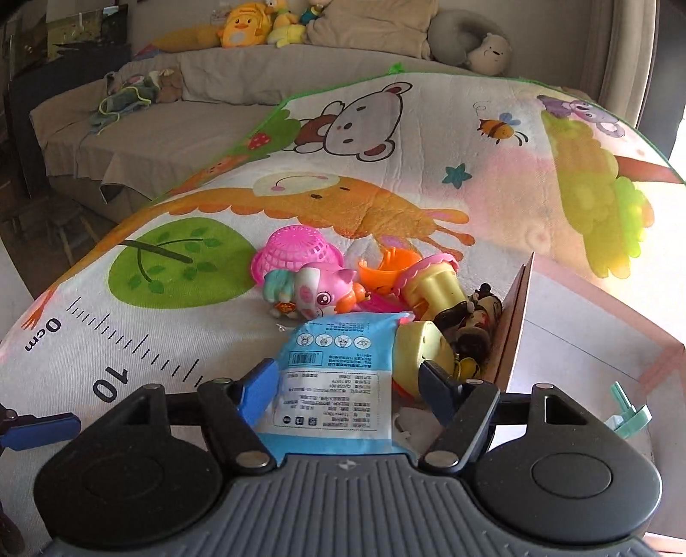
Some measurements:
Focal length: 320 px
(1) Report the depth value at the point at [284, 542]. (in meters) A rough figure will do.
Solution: It's roughly 0.04 meters from the lens.
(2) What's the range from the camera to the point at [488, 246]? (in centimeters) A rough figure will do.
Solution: Looks like 36 centimeters.
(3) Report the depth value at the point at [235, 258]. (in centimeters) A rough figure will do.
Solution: Close to 28 centimeters.
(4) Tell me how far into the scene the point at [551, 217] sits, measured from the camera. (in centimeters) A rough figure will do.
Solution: The point at [551, 217] sits about 35 centimeters away.
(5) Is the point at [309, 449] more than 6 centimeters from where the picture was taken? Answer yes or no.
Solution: yes
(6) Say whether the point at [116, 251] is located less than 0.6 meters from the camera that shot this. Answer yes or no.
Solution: yes
